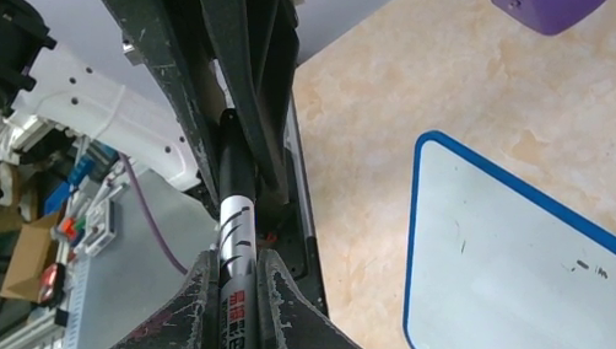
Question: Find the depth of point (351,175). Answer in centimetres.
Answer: 63.6 centimetres.

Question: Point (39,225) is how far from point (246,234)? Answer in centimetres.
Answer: 264.6 centimetres.

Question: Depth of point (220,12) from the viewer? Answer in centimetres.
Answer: 16.5 centimetres.

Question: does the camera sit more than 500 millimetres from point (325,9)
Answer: Yes.

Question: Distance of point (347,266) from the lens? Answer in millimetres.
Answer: 575 millimetres.

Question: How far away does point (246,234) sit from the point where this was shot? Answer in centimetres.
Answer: 14.5 centimetres.

